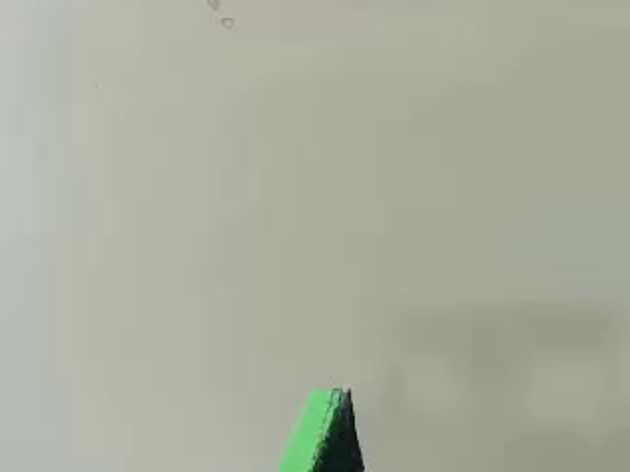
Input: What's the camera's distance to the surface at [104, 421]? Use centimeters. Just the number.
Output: 31.7
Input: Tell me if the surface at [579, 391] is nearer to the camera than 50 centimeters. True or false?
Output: True
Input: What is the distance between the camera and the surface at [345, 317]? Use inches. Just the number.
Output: 10.7
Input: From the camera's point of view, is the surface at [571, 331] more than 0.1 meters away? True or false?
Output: True
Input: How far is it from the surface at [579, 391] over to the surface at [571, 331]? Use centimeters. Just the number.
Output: 2.1
